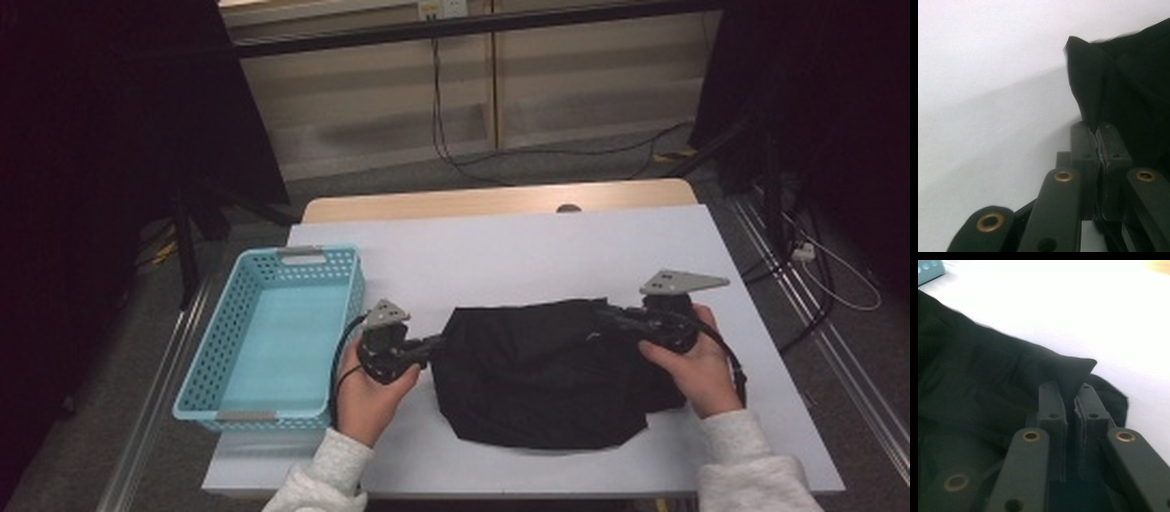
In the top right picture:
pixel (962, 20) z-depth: 24.3 cm
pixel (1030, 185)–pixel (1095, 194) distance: 7.5 cm
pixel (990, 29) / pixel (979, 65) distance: 5.7 cm
